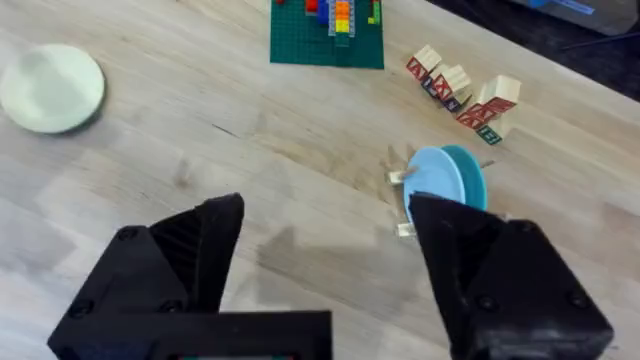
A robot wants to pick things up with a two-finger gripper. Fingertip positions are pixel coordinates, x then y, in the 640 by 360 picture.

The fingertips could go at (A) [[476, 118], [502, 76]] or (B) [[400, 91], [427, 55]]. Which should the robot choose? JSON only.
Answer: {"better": "A", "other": "off_balance"}

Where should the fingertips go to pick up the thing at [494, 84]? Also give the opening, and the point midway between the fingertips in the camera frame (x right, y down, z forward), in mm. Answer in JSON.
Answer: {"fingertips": [[470, 74], [519, 111]], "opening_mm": 77, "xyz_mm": [217, -104, 465]}

